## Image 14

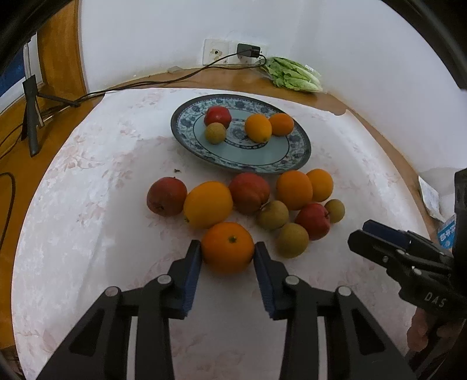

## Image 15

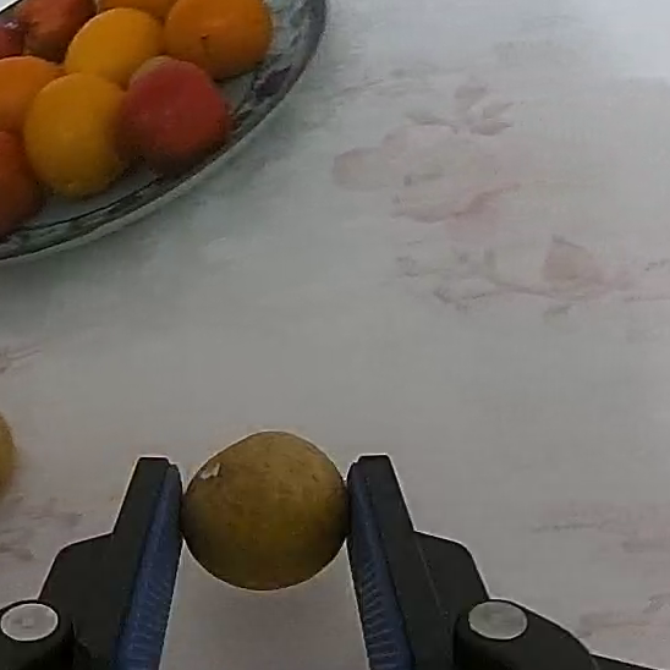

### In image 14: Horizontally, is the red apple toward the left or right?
right

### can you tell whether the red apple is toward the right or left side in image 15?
left

